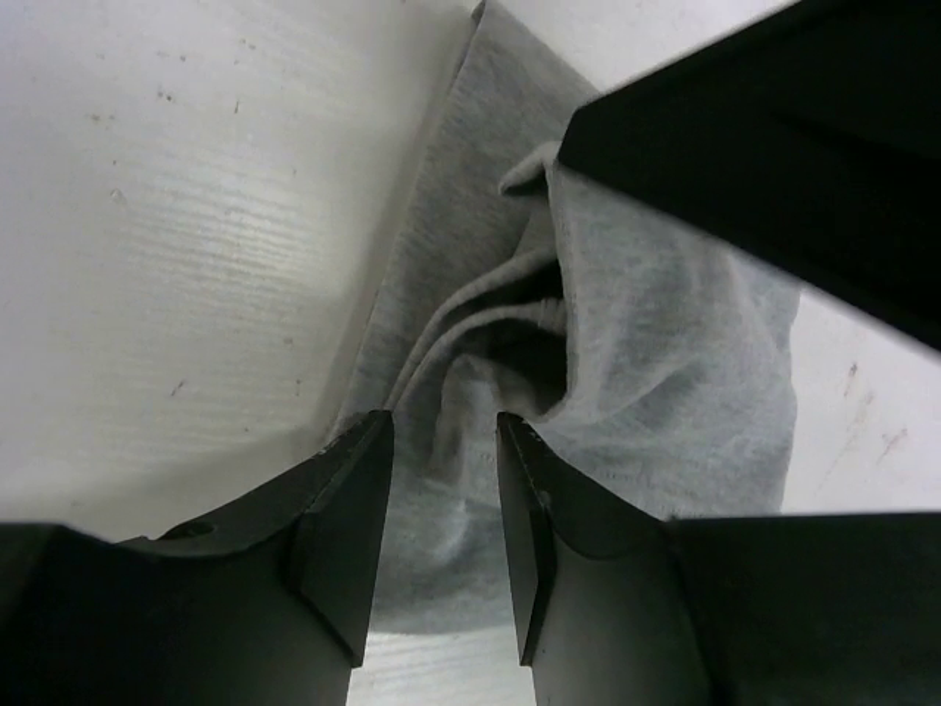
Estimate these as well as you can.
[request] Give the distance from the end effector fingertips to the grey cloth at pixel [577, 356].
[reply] 39 millimetres
